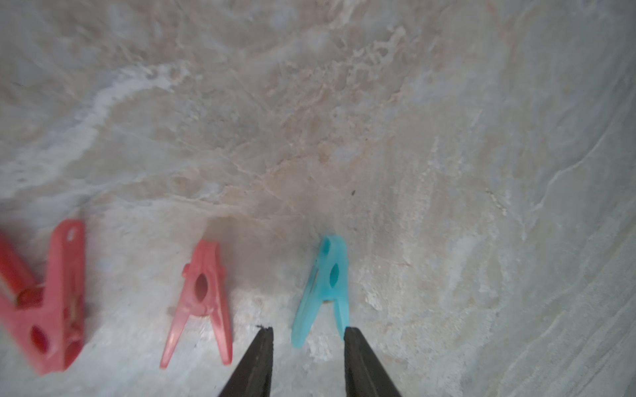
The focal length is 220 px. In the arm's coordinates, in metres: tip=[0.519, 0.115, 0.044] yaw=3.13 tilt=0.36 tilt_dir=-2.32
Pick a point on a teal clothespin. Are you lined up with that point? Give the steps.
Teal clothespin: pixel (325, 282)
Going straight down, the gripper lands at: (304, 314)
Error right in the image: about 0.010 m
Error up in the image: about 0.016 m
Image right, in the arm's axes = (cos(yaw), sin(yaw)) = (cos(3.13), sin(3.13)) = (-1.000, 0.012)
Image up, in the arm's axes = (-sin(yaw), cos(yaw)) = (-0.012, -1.000)
Move = error right * image right + error up * image up = 0.010 * (-1.000, 0.012) + 0.016 * (-0.012, -1.000) = (-0.010, -0.016) m
Goal = tip + move = (0.519, 0.115) + (-0.010, -0.016) = (0.509, 0.099) m
Length of the move = sqrt((-0.010)^2 + (-0.016)^2) = 0.019 m
Lined up (within 0.02 m)? 0.019 < 0.02, so yes
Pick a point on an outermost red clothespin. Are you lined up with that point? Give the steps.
Outermost red clothespin: pixel (51, 302)
Going straight down, the gripper lands at: (304, 314)
Error right in the image: about -0.094 m
Error up in the image: about 0.021 m
Image right, in the arm's axes = (cos(yaw), sin(yaw)) = (cos(3.13), sin(3.13)) = (-1.000, 0.012)
Image up, in the arm's axes = (-sin(yaw), cos(yaw)) = (-0.012, -1.000)
Move = error right * image right + error up * image up = -0.094 * (-1.000, 0.012) + 0.021 * (-0.012, -1.000) = (0.094, -0.022) m
Goal = tip + move = (0.519, 0.115) + (0.094, -0.022) = (0.613, 0.093) m
Length of the move = sqrt(0.094^2 + (-0.022)^2) = 0.097 m
Lined up (within 0.02 m)? 0.097 >= 0.02, so no
